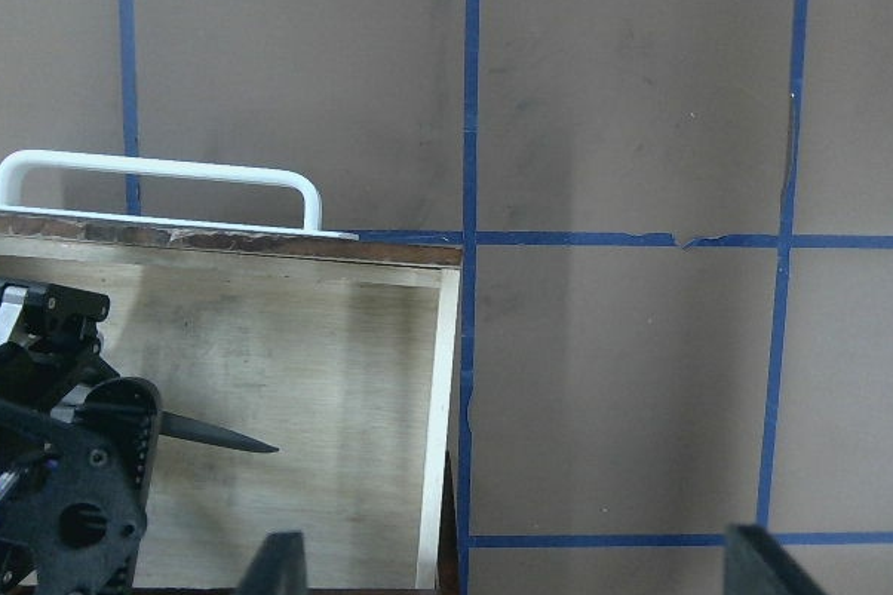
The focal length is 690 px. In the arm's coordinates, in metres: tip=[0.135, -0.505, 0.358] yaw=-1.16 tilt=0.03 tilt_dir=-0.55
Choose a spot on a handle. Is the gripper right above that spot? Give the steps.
Handle: pixel (18, 163)
Where the gripper would land: (465, 330)
Offset right in the picture: about -0.232 m
Offset up in the picture: about 0.113 m
Picture right, in the arm's axes = (cos(yaw), sin(yaw)) = (cos(-1.16), sin(-1.16)) = (0.399, -0.917)
Picture up, in the arm's axes = (-sin(yaw), cos(yaw)) = (0.917, 0.399)
Move = offset right * picture right + offset up * picture up = -0.232 * (0.399, -0.917) + 0.113 * (0.917, 0.399) = (0.011, 0.258) m
Goal = tip + move = (0.135, -0.505) + (0.011, 0.258) = (0.146, -0.247) m
Distance to move = sqrt(0.011^2 + 0.258^2) = 0.258 m
Lined up (within 0.02 m)? 0.258 >= 0.02, so no
